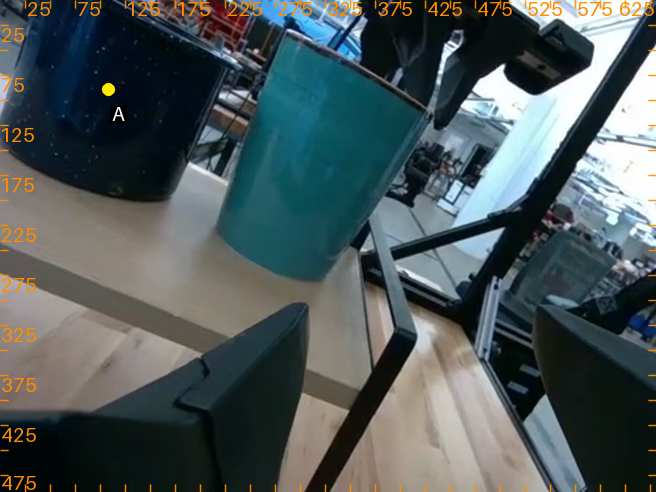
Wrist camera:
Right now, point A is 0.197 meters from the gripper tips.
